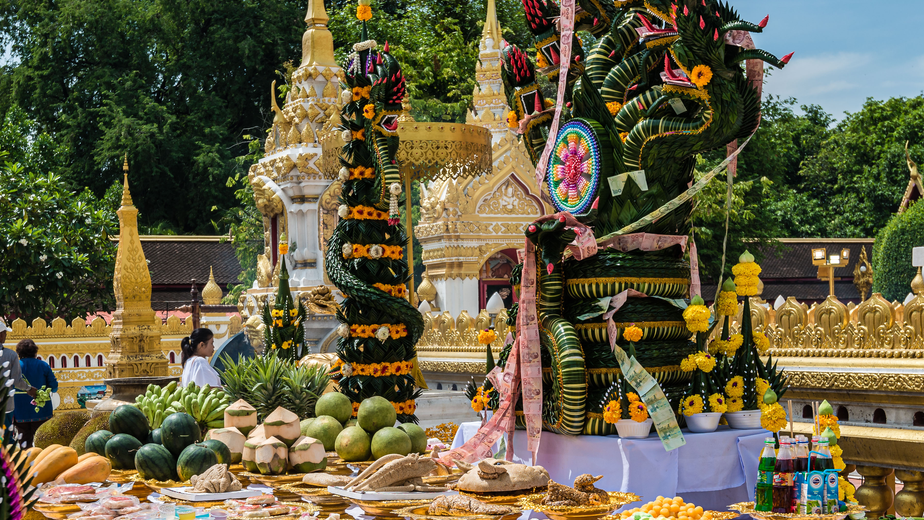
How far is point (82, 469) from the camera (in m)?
4.746
